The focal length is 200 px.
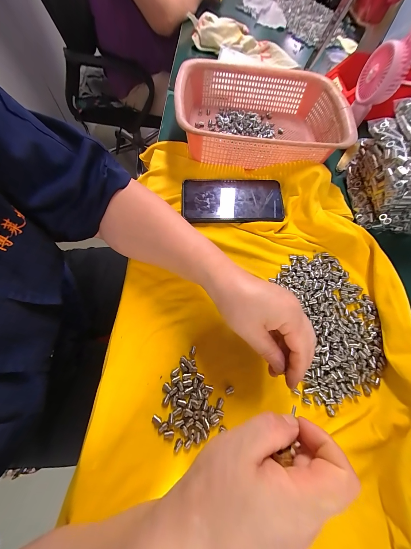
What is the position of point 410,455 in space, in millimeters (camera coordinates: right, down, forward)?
(203, 179, 201)

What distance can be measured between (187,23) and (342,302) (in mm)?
843

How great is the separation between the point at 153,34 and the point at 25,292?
91.5 centimetres

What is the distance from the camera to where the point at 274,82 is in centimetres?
40.2

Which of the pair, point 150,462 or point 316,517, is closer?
point 316,517

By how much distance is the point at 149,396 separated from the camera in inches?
8.92

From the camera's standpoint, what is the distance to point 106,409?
22.0 centimetres

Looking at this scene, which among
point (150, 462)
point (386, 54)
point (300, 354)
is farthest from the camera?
point (386, 54)

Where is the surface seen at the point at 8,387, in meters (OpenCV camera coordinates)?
(-0.182, 0.104, 0.188)

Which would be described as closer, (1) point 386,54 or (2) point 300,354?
(2) point 300,354

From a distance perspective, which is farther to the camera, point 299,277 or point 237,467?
point 299,277

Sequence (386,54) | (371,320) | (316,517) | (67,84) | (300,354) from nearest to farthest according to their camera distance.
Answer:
(316,517) → (300,354) → (371,320) → (386,54) → (67,84)

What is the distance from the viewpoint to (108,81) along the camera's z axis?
2.912 ft

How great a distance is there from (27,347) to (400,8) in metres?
0.858

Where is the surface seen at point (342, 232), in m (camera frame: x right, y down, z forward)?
(0.206, -0.063, 0.305)

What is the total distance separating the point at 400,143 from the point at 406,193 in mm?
75

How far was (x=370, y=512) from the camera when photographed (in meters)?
0.201

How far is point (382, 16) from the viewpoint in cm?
41.7

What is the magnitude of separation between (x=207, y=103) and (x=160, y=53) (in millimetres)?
500

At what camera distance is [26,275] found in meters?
0.193

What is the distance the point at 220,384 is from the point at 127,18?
1.050 m

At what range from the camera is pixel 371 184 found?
1.091 ft

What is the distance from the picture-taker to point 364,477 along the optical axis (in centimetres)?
21.7
